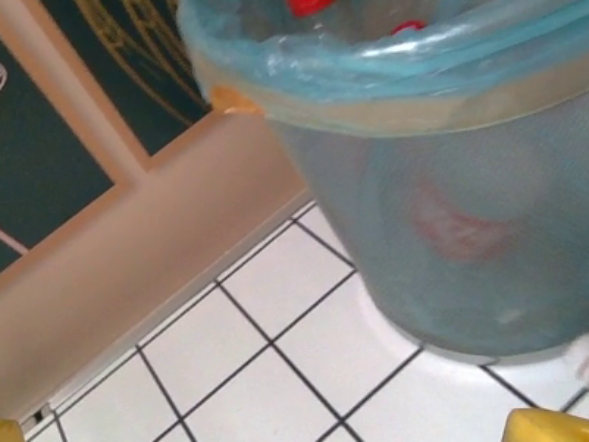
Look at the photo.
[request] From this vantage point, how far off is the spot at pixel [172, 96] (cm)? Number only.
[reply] 55.5
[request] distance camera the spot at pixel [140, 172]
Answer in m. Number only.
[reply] 0.570
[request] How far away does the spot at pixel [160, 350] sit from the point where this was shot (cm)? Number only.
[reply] 54.3
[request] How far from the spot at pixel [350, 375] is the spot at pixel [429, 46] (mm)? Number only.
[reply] 305
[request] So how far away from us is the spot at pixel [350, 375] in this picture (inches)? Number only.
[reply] 17.9
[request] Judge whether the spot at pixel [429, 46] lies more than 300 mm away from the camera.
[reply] no
